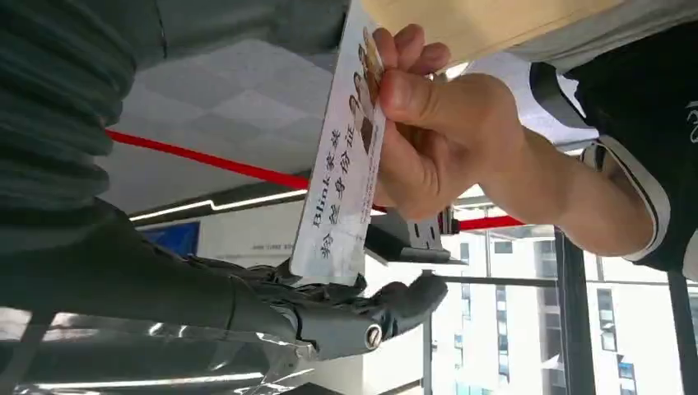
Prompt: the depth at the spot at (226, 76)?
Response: 2.16 metres from the camera.

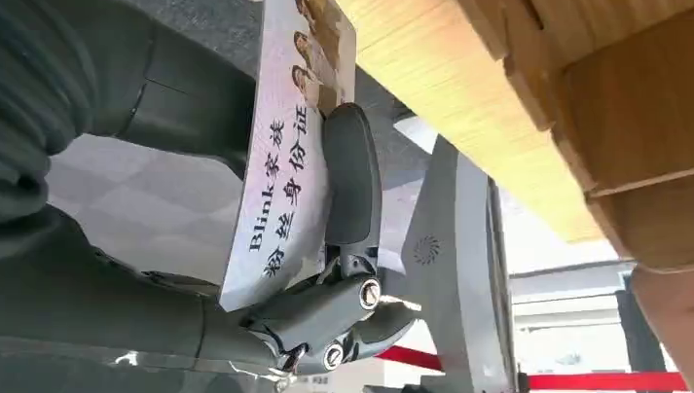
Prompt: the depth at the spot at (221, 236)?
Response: 3.05 metres from the camera.

